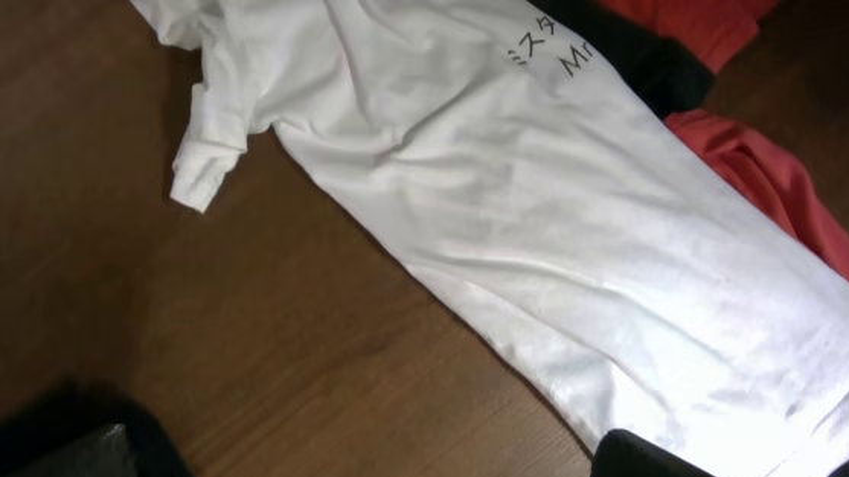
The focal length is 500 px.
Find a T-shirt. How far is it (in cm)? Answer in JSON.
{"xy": [534, 198], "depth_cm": 30.1}
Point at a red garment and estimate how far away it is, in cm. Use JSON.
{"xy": [770, 176], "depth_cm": 30.9}
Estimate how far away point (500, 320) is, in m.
0.303
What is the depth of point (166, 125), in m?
0.344
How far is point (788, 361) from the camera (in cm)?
28.9
